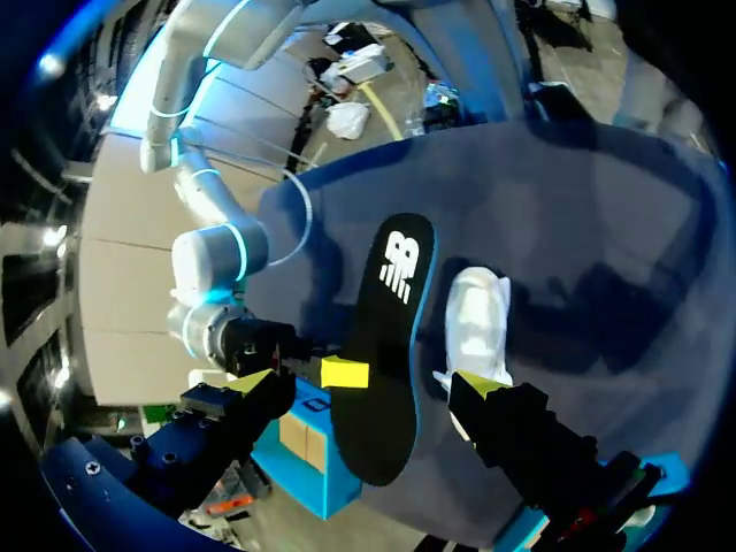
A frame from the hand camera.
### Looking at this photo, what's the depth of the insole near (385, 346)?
That's 192 mm.

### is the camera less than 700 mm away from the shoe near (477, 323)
Yes.

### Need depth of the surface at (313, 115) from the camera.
It's 2178 mm away.

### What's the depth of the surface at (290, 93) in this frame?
The surface at (290, 93) sits about 1928 mm away.

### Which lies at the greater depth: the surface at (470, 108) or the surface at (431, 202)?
I think the surface at (470, 108).

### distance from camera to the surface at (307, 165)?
Depth: 2061 mm.

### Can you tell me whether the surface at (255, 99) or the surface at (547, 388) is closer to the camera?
The surface at (547, 388) is closer.

